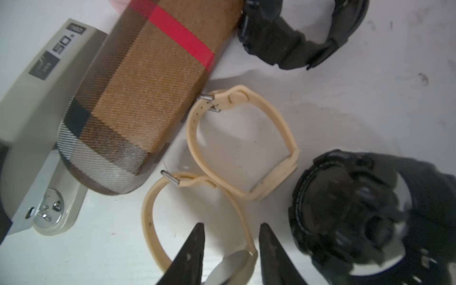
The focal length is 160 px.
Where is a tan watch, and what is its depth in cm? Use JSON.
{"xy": [219, 101], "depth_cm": 10.8}
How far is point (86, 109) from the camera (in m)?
0.093
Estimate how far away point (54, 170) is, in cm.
11.1
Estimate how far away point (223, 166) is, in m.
0.118
